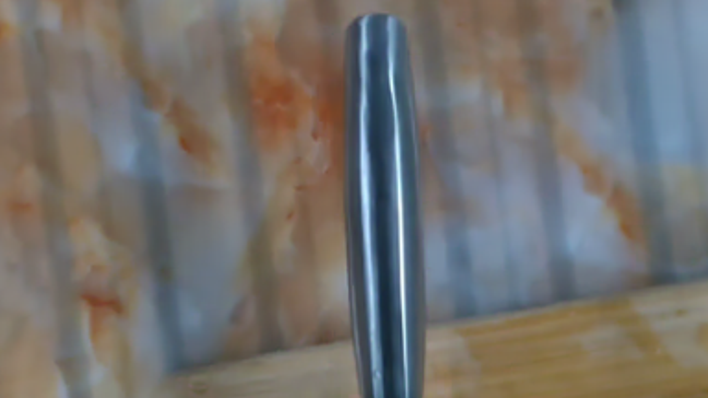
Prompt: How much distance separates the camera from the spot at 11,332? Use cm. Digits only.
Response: 34.9

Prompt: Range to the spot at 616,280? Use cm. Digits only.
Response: 33.2

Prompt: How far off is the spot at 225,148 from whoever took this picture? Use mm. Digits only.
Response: 343

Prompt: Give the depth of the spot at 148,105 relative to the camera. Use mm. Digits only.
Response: 345

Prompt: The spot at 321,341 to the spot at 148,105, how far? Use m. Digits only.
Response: 0.119

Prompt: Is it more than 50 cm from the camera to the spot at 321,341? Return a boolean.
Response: False

